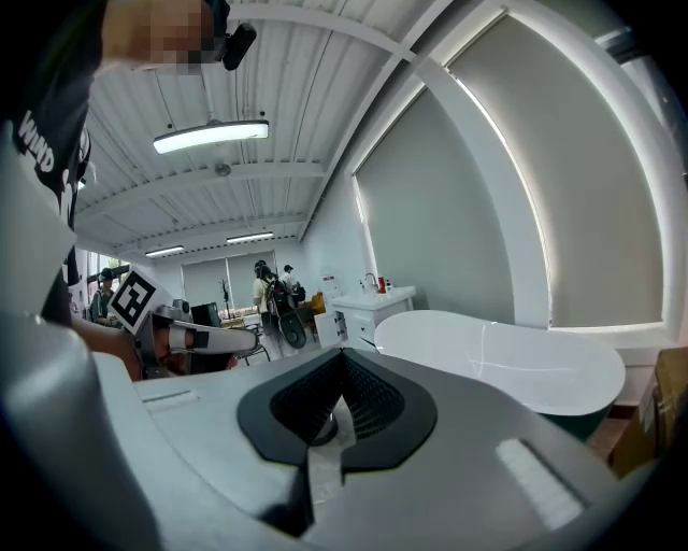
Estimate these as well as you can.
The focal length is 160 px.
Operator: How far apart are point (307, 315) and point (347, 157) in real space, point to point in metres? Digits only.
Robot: 2.67
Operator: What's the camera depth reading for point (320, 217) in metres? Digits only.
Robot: 3.39
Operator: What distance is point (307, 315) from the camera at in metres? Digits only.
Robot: 2.86
